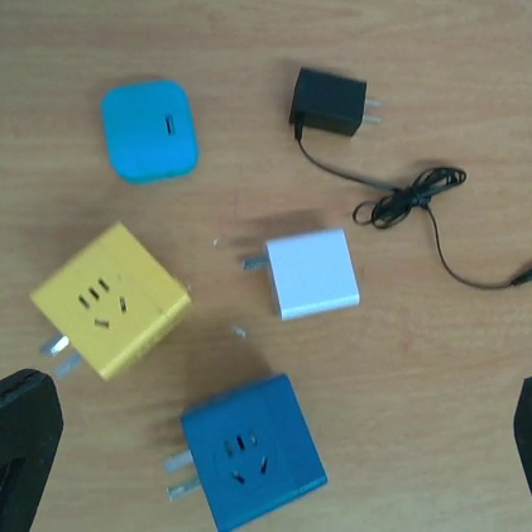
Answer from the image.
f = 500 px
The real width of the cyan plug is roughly 2 inches.
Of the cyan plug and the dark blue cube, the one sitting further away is the cyan plug.
